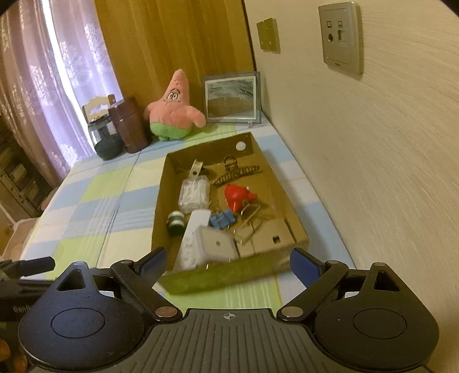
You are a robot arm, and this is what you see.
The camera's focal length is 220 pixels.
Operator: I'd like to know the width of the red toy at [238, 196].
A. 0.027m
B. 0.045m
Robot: B. 0.045m
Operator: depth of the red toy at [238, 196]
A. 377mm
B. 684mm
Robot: A. 377mm
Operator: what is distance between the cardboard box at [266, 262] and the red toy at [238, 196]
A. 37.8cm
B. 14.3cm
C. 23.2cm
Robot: B. 14.3cm
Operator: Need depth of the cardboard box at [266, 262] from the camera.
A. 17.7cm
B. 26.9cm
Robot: B. 26.9cm
